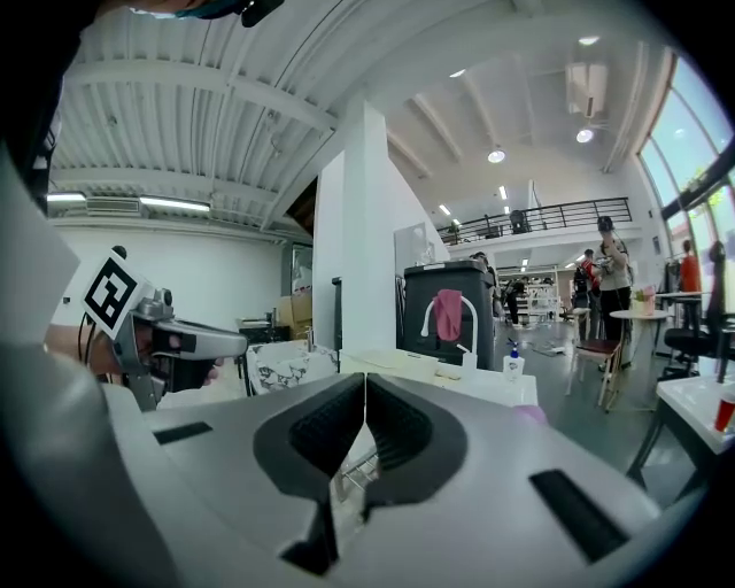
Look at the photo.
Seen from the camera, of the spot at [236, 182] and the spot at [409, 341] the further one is the spot at [236, 182].
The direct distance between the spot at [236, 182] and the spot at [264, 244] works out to one hundred seventy-two centimetres.
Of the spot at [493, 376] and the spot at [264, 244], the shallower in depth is the spot at [493, 376].
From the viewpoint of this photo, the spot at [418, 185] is five hundred sixty-five centimetres away.
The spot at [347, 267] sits ninety-six centimetres from the camera.
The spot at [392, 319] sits ninety-nine centimetres from the camera.
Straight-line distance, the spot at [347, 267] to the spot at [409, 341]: sixty-three centimetres.
